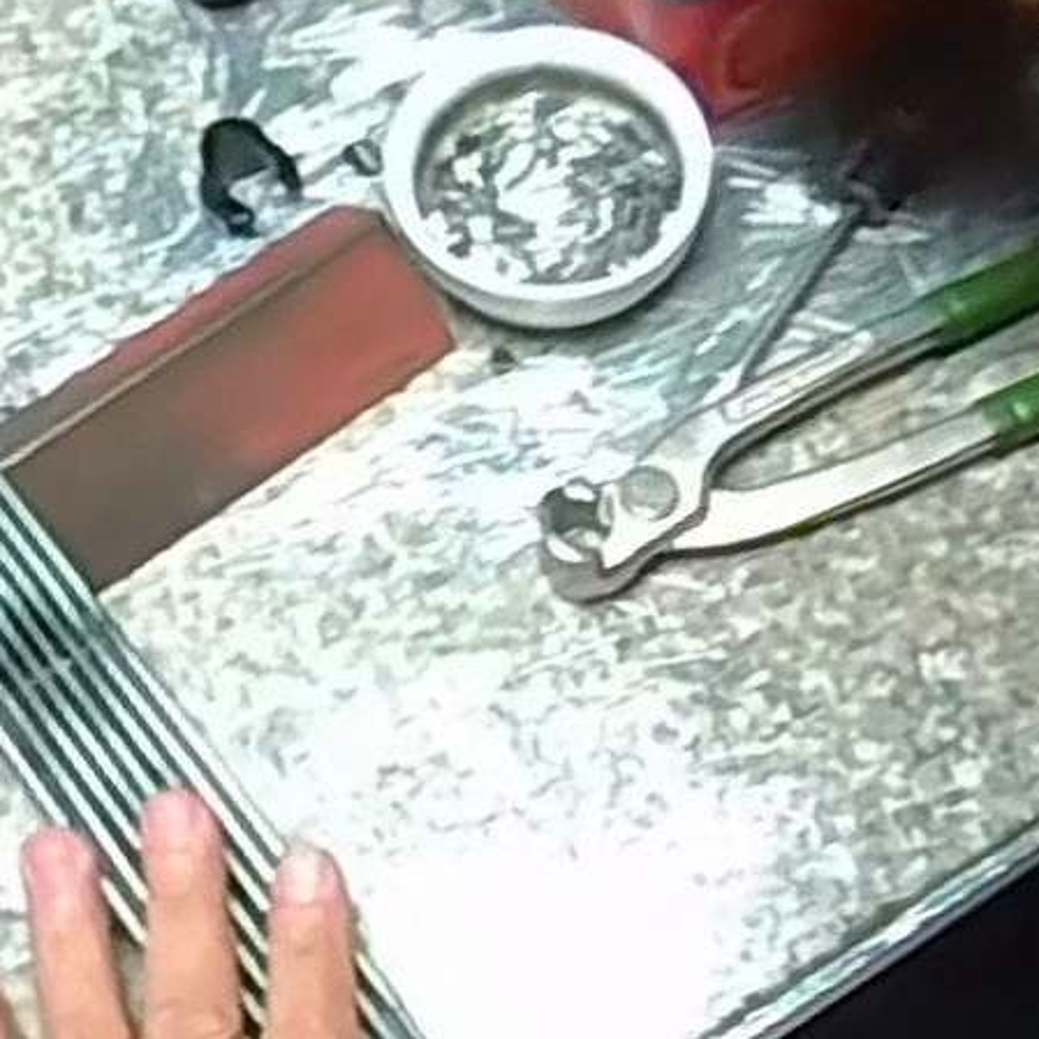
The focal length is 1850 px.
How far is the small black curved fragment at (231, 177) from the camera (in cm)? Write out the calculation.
Edge pixels: (242, 115), (242, 238)
Physical span ~ 2.9 cm
Span in pixels = 238 - 115 = 123 px
Depth = focal length * physical span / span in pixels = 1850 * 2.9 / 123 = 43.6 cm
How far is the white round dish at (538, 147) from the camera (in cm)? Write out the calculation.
Edge pixels: (379, 174), (717, 174)
Physical span ~ 7.9 cm
Span in pixels = 717 - 379 = 338 px
Depth = focal length * physical span / span in pixels = 1850 * 7.9 / 338 = 43.2 cm
